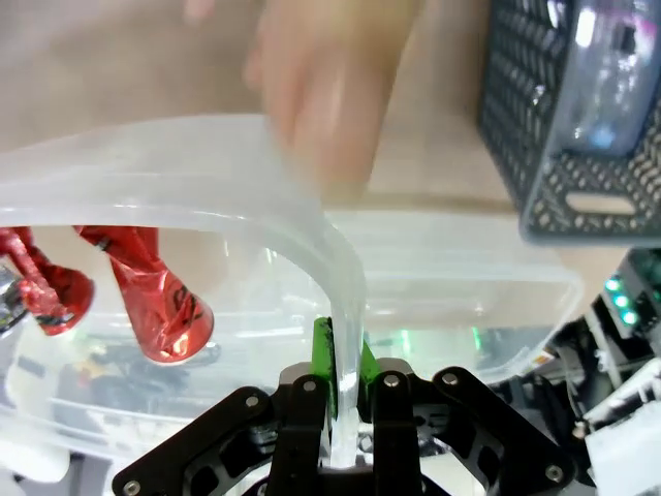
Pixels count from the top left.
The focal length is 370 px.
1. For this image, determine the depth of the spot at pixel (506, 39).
20.7 centimeters
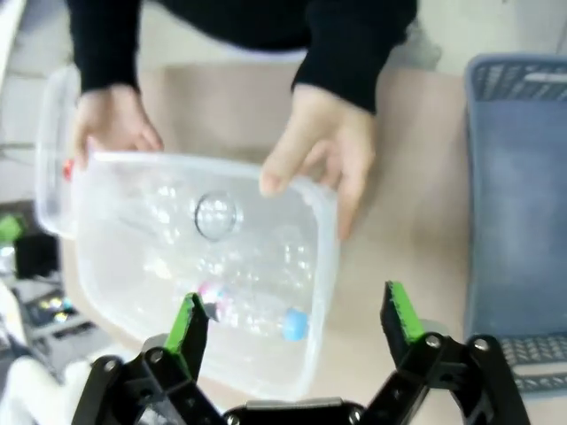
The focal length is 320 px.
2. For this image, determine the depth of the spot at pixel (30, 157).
206.6 centimeters
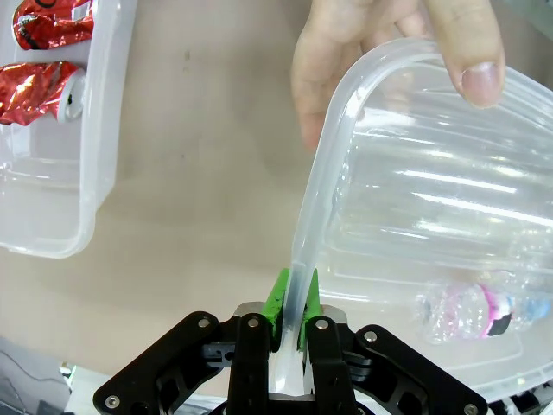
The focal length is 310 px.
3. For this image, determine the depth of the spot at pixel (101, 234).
29.8 centimeters
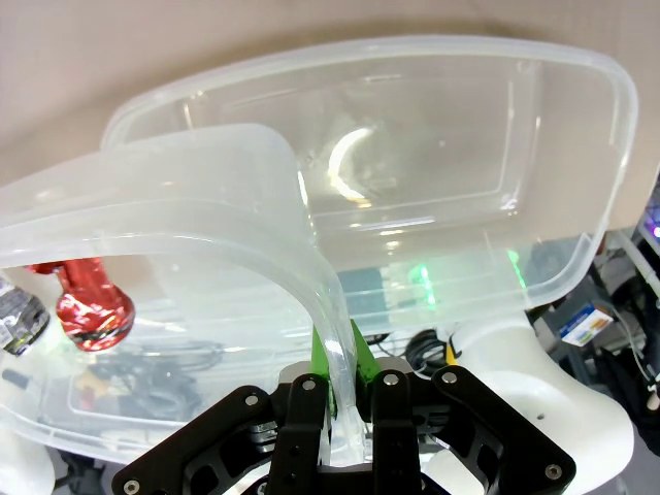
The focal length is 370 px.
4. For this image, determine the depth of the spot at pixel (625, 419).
27.8 centimeters
